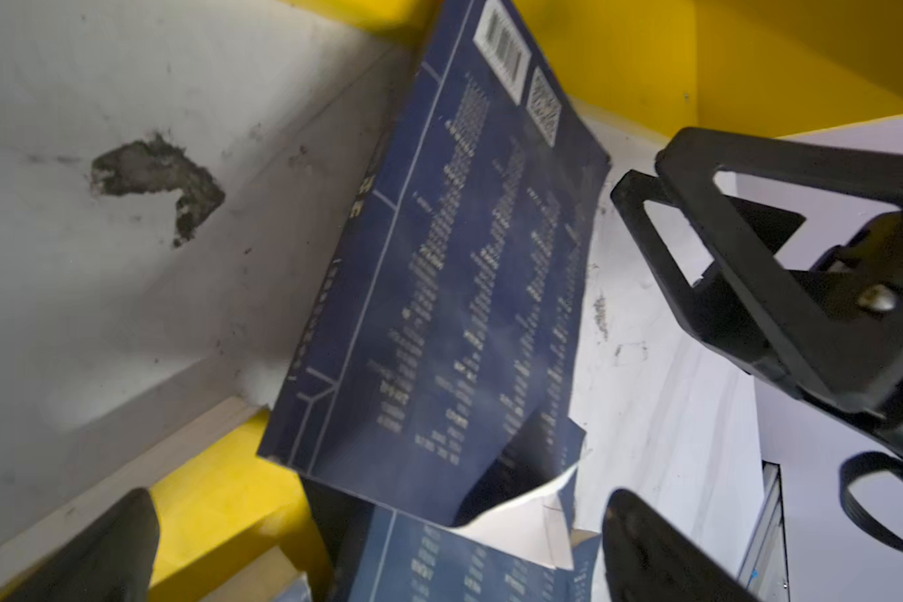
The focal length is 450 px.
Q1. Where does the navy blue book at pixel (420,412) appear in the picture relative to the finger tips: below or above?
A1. Above

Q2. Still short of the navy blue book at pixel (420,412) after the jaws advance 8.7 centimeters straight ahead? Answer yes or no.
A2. No

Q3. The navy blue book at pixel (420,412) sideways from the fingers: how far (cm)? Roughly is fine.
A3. Right: 1 centimeter

